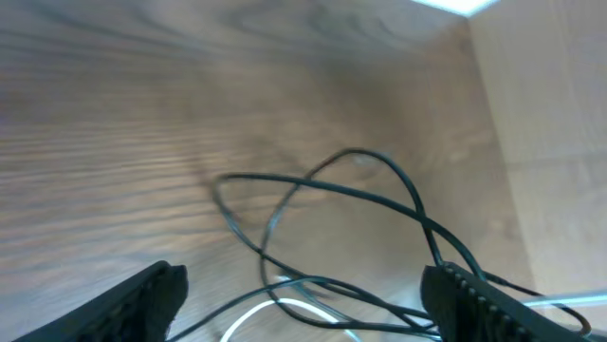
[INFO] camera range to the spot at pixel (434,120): 620 mm
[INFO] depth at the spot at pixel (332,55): 470 mm
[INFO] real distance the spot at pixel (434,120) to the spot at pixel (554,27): 348 mm
